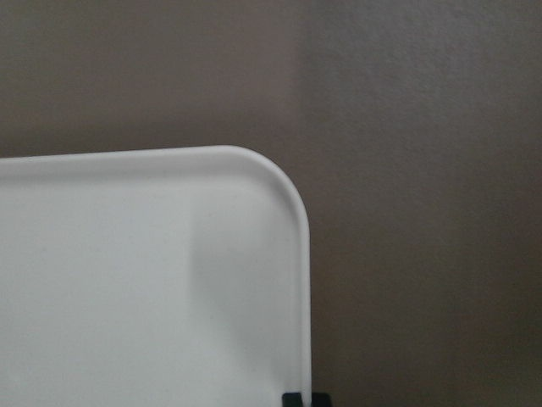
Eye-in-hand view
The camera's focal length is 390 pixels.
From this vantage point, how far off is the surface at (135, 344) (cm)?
The surface at (135, 344) sits 17.7 centimeters from the camera.
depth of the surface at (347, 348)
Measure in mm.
In camera coordinates, the surface at (347, 348) has a depth of 180 millimeters.
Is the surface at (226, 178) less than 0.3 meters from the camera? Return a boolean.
True
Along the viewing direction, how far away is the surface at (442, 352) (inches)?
The distance between the lens and the surface at (442, 352) is 6.7 inches.
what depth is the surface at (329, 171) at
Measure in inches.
The z-distance from the camera to the surface at (329, 171) is 7.2 inches.
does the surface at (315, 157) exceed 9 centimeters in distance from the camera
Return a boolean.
True
